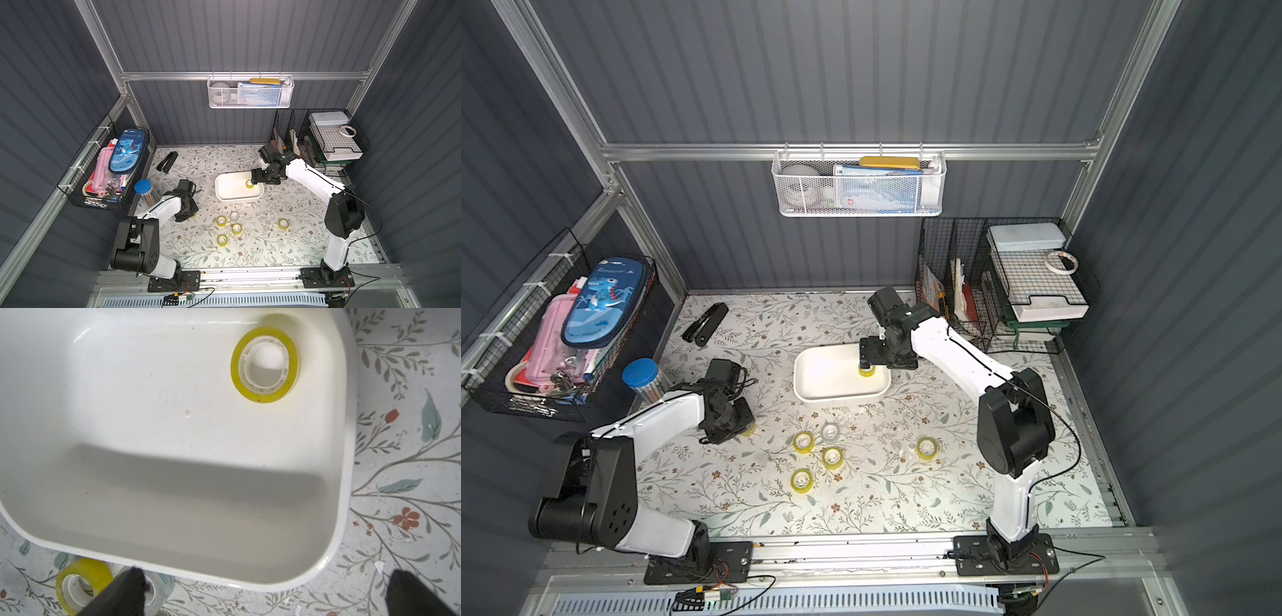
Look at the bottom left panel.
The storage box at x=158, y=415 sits 176 millimeters from the gripper's fingertips.
